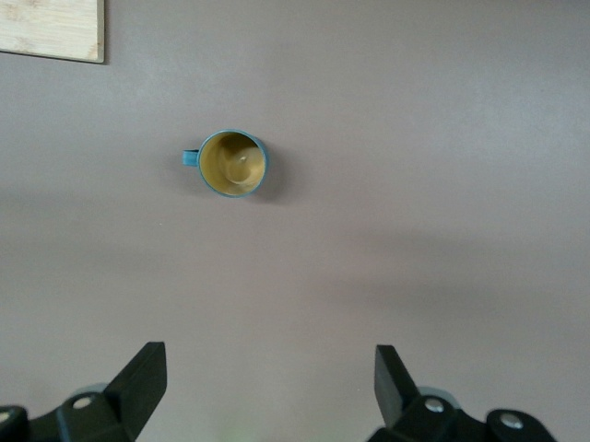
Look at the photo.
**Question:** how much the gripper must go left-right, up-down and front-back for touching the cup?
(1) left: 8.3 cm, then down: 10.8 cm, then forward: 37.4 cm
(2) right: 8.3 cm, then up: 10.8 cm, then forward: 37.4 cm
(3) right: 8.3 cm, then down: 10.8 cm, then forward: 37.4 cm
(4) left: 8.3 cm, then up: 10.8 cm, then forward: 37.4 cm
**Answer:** 4

